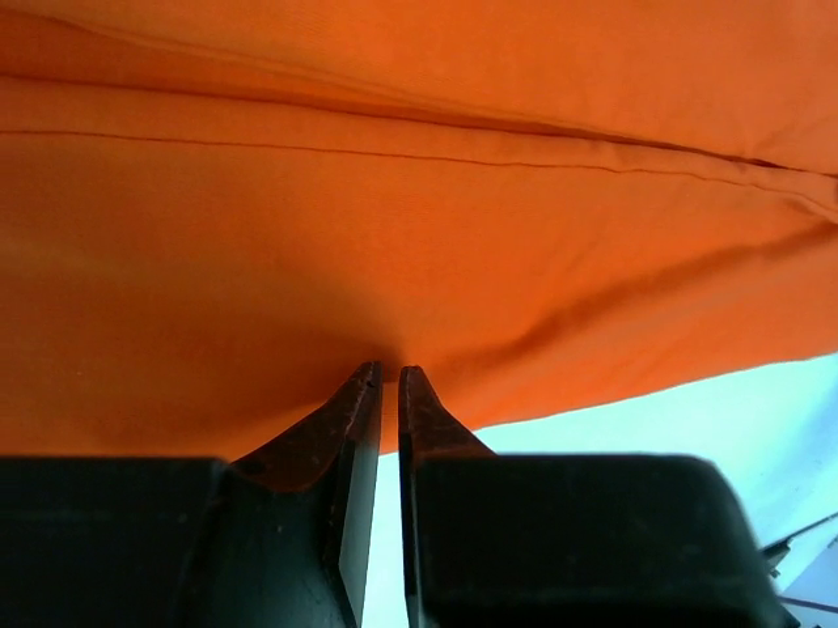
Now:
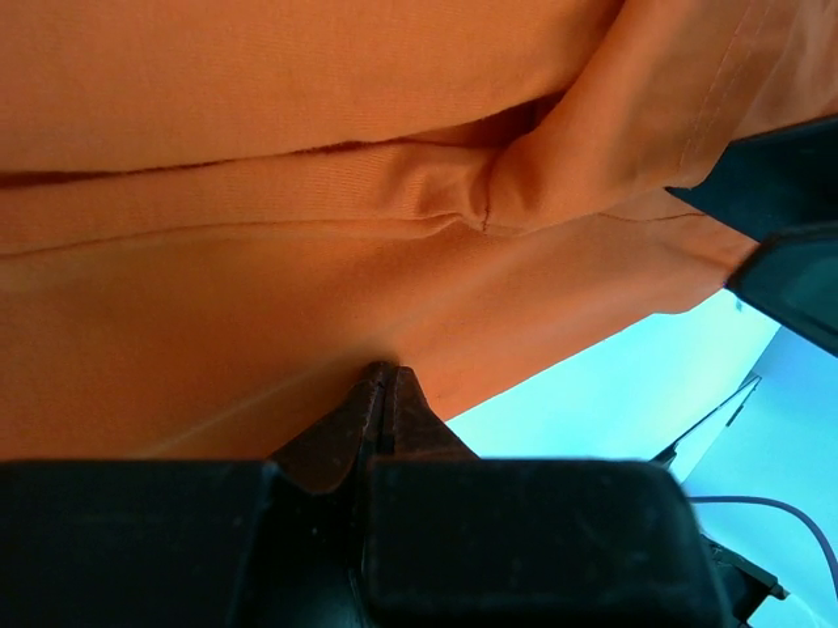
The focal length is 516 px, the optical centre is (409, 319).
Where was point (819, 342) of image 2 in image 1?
out of view
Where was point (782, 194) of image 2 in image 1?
out of view
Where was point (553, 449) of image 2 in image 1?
[734, 479]
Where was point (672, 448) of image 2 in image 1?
[785, 542]
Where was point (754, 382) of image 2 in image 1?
out of view
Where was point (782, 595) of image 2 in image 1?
out of view
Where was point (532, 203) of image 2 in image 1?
out of view
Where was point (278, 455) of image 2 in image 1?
on the gripper
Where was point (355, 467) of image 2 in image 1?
on the gripper
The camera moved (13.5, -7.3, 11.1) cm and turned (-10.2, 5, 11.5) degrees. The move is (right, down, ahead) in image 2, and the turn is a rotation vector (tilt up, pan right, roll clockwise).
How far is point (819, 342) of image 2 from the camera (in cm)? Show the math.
In image 1: out of view, so can't triangulate
Depth ≈ 10.3 cm
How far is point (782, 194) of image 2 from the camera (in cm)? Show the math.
In image 1: out of view, so can't triangulate
Depth ≈ 15.1 cm
